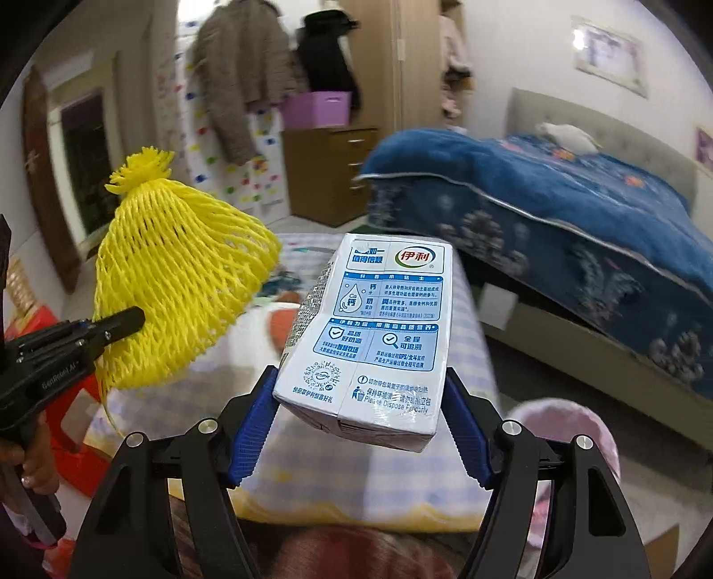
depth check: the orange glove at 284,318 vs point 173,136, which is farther Point 173,136.
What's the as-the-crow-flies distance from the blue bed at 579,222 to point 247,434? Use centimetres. 56.8 cm.
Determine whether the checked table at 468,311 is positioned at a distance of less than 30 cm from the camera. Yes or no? No.
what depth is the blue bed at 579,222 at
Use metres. 0.374 m.
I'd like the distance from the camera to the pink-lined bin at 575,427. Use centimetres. 35.6 cm.
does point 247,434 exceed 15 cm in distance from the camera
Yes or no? No.
